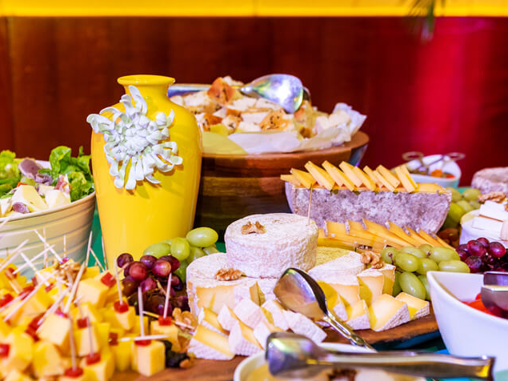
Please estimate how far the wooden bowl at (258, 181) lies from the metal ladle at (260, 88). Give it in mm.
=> 272 millimetres
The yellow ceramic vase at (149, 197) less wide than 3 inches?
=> Nope
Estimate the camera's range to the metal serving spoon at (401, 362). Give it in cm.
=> 77.1 centimetres
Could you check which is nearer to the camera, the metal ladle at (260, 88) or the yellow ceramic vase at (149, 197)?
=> The yellow ceramic vase
